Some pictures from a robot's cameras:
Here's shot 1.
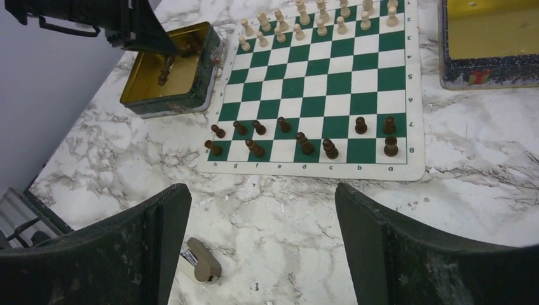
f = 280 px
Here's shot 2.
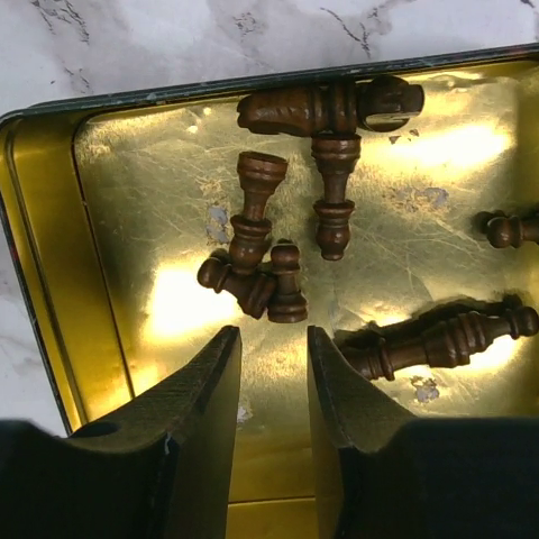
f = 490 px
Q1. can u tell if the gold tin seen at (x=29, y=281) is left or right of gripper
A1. To line up with the gold tin seen at (x=29, y=281), the gripper must shift left.

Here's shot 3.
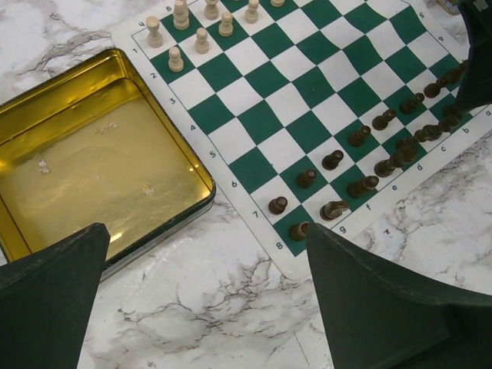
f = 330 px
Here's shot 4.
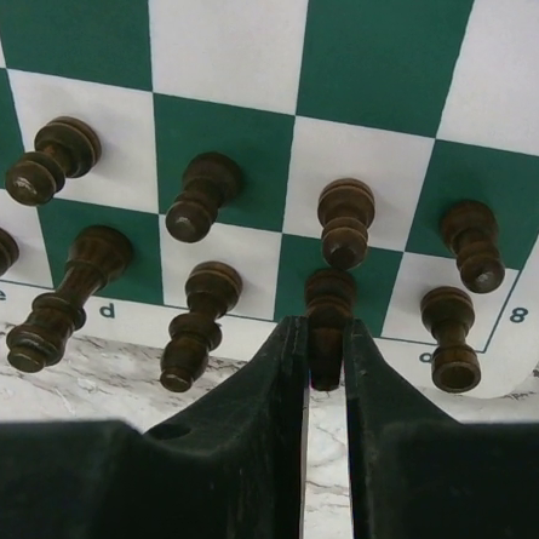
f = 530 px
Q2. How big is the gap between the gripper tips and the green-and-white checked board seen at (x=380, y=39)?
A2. The green-and-white checked board seen at (x=380, y=39) lies roughly 3.0in from the fingertips.

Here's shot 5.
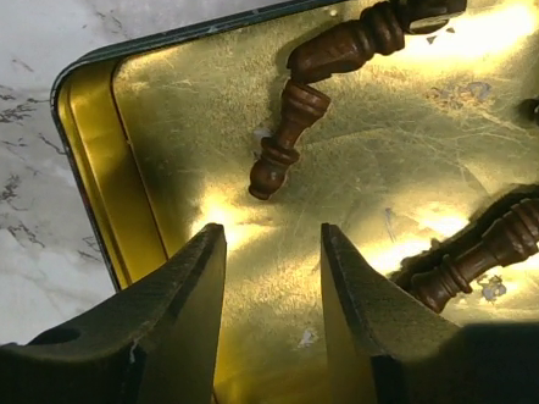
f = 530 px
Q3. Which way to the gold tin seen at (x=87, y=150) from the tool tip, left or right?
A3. The gold tin seen at (x=87, y=150) lies to the gripper's left.

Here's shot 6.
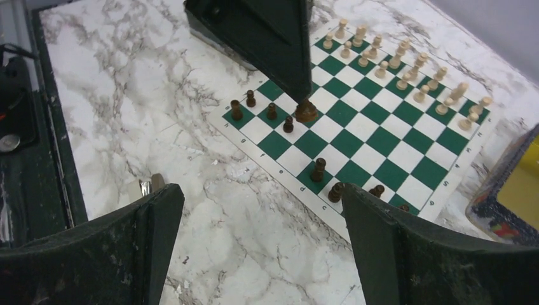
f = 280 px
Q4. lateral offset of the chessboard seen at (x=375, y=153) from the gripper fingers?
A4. Taken left-right from the claw, the chessboard seen at (x=375, y=153) is located 6.1in to the right.

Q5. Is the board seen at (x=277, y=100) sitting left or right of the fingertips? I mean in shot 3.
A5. To grasp the board seen at (x=277, y=100), the jaws have to slide right.

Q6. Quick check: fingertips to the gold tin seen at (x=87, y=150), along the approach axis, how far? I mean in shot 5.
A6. Measured along the approach axis, the fingertips are short of the gold tin seen at (x=87, y=150) by 0.8in.

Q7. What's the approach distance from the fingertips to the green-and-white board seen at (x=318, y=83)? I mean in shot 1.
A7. The along-axis distance from the fingertips to the green-and-white board seen at (x=318, y=83) works out to 11.2in.

